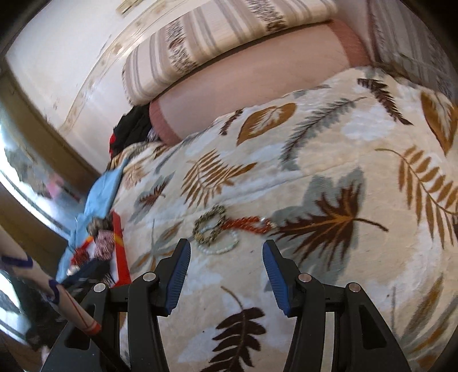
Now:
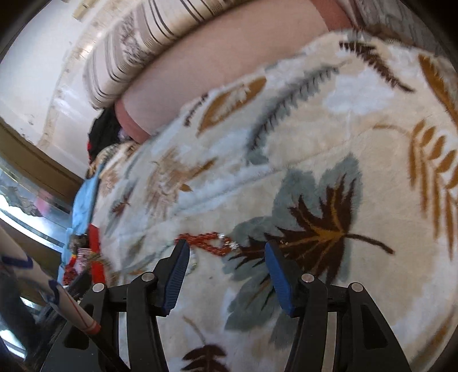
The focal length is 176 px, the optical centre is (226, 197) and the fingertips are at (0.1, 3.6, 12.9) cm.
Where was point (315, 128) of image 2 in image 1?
[334, 148]
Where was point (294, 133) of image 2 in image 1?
[319, 150]
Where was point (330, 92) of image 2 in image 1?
[347, 122]
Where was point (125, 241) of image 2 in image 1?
[159, 226]
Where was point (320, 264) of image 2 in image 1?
[338, 237]
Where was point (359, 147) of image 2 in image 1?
[365, 162]
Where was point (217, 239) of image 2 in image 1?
[258, 221]
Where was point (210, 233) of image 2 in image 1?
[252, 217]
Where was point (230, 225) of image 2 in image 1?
[270, 211]
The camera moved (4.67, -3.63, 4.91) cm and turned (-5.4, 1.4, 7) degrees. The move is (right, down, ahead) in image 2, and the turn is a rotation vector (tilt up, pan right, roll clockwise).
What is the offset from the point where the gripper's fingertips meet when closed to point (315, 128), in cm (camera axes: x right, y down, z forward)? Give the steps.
Same point in image 1: (334, 148)
Lens distortion: too large to triangulate
Estimated depth ≈ 16.0 cm
Right of the camera ≈ 9.5 cm
Down from the camera ≈ -7.3 cm
From the fingertips = (right, down, depth) - fingertips = (9.5, -7.3, 16.0) - (0.1, 3.6, 12.9) = (9.4, -10.9, 3.1) cm
Would the fingertips close on that exact spot? no
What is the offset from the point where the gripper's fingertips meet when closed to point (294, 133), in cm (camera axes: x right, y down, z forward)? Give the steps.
Same point in image 1: (319, 150)
Lens distortion: too large to triangulate
Estimated depth ≈ 17.5 cm
Right of the camera ≈ 7.5 cm
Down from the camera ≈ -7.1 cm
From the fingertips = (right, down, depth) - fingertips = (7.5, -7.1, 17.5) - (0.1, 3.6, 12.9) = (7.4, -10.7, 4.6) cm
Would the fingertips close on that exact spot? no
